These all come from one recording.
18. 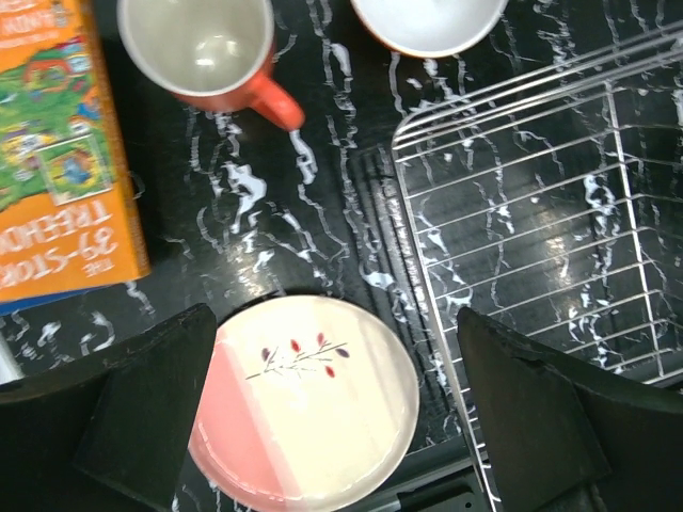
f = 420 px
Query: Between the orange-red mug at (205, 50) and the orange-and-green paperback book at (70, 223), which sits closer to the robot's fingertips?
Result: orange-and-green paperback book
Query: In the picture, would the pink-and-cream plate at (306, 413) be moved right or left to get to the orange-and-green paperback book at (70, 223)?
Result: left
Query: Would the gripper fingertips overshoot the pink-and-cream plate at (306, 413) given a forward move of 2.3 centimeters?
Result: no
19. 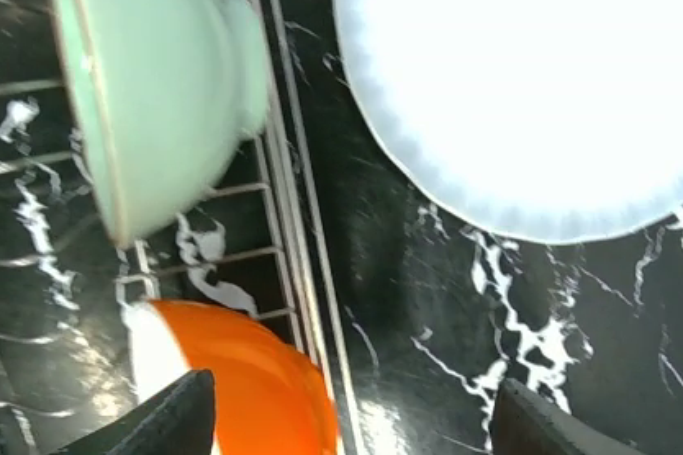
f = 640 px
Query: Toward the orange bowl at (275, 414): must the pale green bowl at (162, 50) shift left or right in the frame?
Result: right
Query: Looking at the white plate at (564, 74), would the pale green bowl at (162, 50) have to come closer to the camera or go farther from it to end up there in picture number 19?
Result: farther
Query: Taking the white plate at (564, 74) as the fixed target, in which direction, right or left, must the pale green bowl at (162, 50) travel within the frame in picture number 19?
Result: right
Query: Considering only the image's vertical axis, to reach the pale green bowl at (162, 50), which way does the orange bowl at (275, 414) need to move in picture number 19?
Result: up
